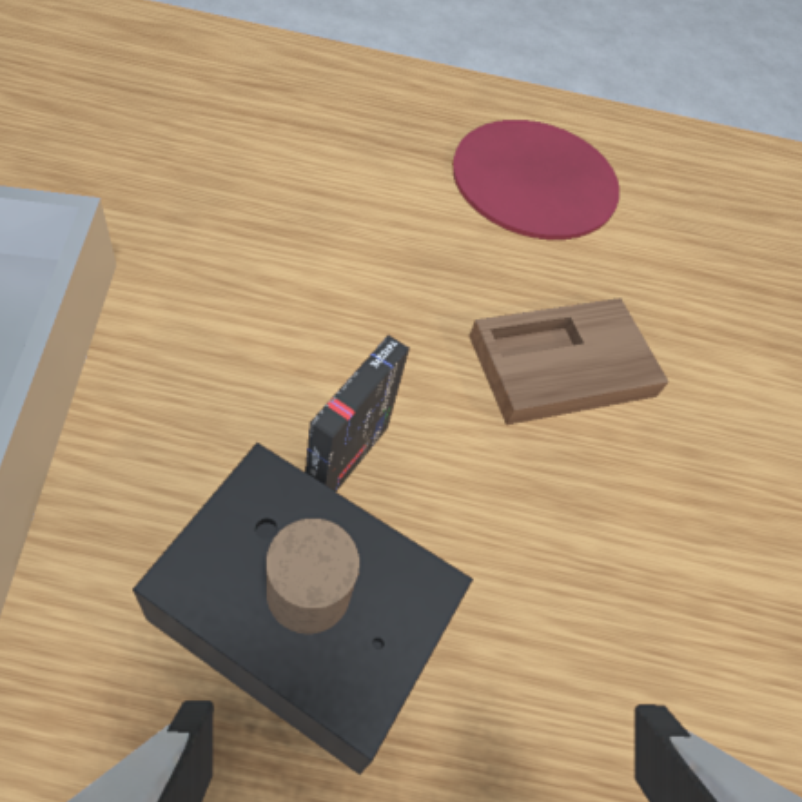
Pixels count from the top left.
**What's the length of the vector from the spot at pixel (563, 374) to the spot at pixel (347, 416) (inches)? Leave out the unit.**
5.1

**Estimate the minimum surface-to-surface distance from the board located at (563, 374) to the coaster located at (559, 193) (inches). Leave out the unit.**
2.1

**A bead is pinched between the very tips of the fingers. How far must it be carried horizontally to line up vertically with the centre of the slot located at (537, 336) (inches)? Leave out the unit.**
8.3

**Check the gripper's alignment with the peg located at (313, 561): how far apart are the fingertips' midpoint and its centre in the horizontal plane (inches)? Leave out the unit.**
2.4

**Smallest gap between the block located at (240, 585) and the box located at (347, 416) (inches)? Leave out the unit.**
0.2

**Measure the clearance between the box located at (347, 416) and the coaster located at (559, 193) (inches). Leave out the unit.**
5.9

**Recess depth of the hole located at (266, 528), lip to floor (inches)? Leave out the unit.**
0.2

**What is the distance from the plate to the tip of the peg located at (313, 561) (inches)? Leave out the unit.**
1.1

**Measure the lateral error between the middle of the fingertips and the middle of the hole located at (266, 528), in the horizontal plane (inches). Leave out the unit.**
3.5

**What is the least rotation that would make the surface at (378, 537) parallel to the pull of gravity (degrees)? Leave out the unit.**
90

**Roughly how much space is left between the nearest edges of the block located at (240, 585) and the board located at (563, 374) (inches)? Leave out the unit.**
3.5

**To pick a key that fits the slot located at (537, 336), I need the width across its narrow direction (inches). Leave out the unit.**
0.7

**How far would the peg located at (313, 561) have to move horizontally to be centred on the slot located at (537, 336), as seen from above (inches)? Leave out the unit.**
6.7

